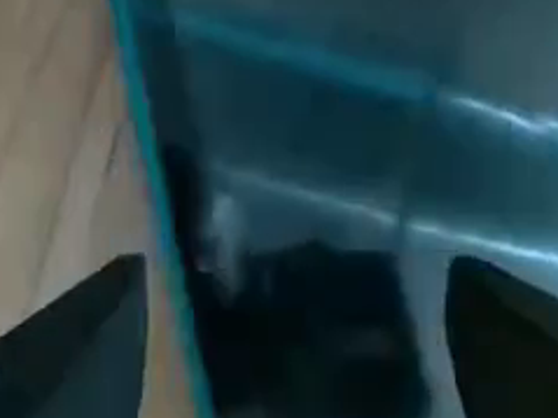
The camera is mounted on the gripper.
I'd like the distance from the camera to the tablet at pixel <412, 99>. Use inches. Round it. Write numbers in words.
Five inches.
How far is pixel <136, 272> from where the picture was taken, in inches? Round it. Write numbers in words.
Four inches.
The tablet at pixel <412, 99> from pixel <26, 204>, distance, in inches? Round it. Write numbers in words.
Three inches.
how about pixel <82, 379>, is it farther than 2.3 inches from the camera
True or false?
True.
